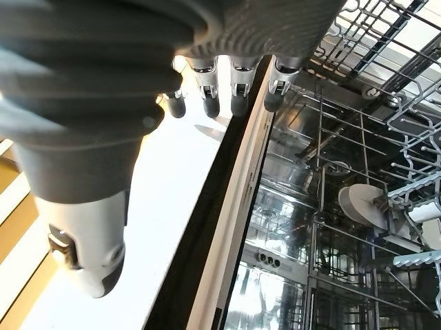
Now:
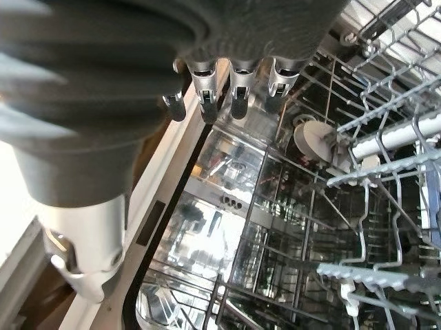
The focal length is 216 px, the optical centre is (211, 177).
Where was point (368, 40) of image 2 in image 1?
[393, 93]
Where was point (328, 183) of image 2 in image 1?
[395, 263]
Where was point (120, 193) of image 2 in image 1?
on the gripper
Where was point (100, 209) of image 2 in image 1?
on the gripper
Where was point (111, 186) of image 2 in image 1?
on the gripper
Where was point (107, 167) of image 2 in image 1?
on the gripper
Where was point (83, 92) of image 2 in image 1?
on the gripper
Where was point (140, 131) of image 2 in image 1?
on the gripper
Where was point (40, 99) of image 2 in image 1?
on the gripper
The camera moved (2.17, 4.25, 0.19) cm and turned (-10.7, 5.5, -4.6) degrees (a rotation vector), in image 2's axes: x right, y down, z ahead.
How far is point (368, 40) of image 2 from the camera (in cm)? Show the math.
In image 1: (393, 93)
Lens distortion: small
Corrected for the turn = (393, 93) rotated by (10.7, -5.5, 4.6) degrees = (381, 66)
Parallax in y = 66 - 40 = 26 px
Pixels from centre = 66 - 177 = -111 px
Depth = (focal length * move down - pixels from centre * move ahead) / parallax = (216 * 4.25 - (-111) * 0.19) / 26 = (918 - (-21.09)) / 26 = 939.09 / 26 = 36.1 cm
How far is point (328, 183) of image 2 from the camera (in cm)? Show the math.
In image 1: (395, 263)
Lens distortion: small
Corrected for the turn = (395, 263) rotated by (10.7, -5.5, 4.6) degrees = (348, 227)
Parallax in y = 227 - 183 = 44 px
Pixels from centre = 227 - 177 = 50 px
Depth = (focal length * move down - pixels from centre * move ahead) / parallax = (216 * 4.25 - 50 * 0.19) / 44 = (918 - 9.5) / 44 = 908.5 / 44 = 20.6 cm
